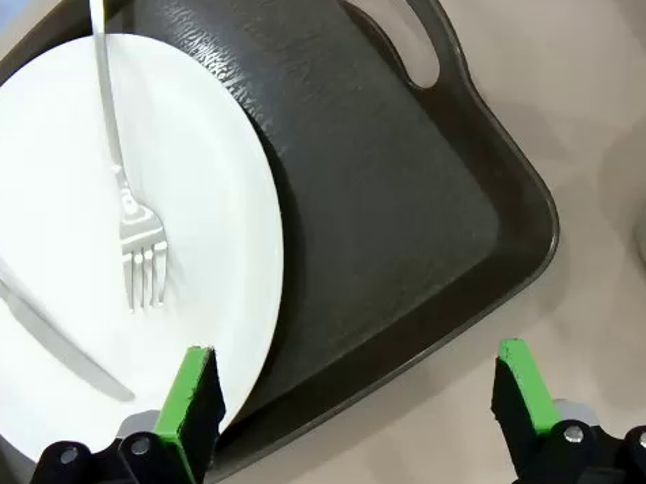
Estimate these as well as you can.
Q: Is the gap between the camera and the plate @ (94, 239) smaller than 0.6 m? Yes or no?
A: yes
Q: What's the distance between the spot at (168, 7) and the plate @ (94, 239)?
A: ~0.146 m
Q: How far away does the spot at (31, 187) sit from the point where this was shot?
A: ~0.273 m
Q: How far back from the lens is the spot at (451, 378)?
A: ~0.230 m
